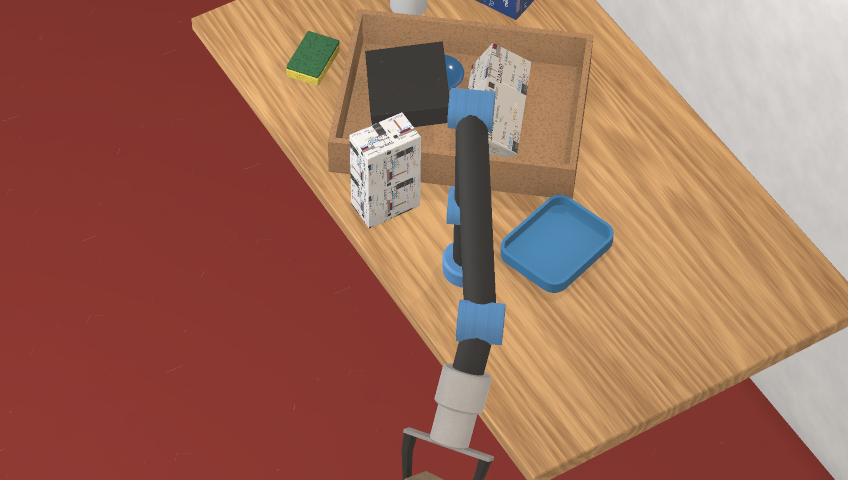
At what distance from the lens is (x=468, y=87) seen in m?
3.913

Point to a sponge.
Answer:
(313, 58)

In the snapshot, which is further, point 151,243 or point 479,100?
point 151,243

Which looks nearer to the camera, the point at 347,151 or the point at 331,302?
the point at 347,151

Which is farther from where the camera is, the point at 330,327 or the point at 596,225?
the point at 330,327

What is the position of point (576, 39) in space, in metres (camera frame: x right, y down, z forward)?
(0.255, -0.335, 3.944)

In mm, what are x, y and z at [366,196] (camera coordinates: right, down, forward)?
(-91, -69, 3722)

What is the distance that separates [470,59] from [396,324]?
2.771 feet

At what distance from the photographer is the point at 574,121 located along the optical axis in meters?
3.919

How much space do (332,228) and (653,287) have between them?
1.263 metres

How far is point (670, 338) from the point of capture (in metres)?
3.646

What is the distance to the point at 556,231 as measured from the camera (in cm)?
377.2

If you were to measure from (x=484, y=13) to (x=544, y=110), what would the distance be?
246mm

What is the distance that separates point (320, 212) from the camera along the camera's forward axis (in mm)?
4867

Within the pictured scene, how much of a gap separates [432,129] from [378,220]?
21.9 centimetres

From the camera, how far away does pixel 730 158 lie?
3.876 metres

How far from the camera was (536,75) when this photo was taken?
398.3 centimetres

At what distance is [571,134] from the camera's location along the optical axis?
390.1 centimetres
